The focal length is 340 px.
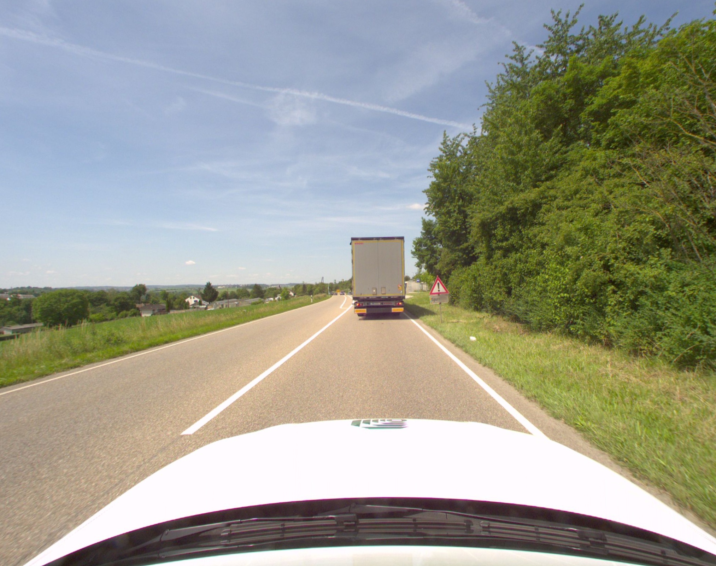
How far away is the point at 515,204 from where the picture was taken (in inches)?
466

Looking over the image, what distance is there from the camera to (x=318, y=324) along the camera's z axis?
1533 cm

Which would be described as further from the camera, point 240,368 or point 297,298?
point 297,298

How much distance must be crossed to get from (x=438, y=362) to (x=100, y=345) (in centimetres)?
1147

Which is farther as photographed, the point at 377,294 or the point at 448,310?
the point at 448,310

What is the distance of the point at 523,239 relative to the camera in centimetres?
1236

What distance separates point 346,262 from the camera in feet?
52.9

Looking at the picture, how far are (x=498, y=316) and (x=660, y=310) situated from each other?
8.60m

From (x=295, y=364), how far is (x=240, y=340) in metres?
5.00

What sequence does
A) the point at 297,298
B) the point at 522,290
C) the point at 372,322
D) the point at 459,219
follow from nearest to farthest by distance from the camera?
the point at 522,290 → the point at 372,322 → the point at 459,219 → the point at 297,298

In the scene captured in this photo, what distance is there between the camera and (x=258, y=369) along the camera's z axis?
22.0 feet

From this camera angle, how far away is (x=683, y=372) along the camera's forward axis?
16.2ft

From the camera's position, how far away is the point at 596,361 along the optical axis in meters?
5.83

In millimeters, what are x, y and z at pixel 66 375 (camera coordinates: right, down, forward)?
(-6123, 1930, 7503)

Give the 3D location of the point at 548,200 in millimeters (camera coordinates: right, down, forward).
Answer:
(6022, -2565, 10553)

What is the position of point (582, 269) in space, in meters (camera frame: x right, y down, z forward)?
(4.91, -0.30, 7.26)

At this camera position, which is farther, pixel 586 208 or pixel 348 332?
pixel 348 332

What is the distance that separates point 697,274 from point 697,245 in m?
1.10

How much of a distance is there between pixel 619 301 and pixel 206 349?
10556 millimetres

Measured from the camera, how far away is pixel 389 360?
7033mm

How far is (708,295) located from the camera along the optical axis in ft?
16.8

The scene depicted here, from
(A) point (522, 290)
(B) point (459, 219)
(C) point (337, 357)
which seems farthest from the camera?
(B) point (459, 219)

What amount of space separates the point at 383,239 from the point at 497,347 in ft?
30.4
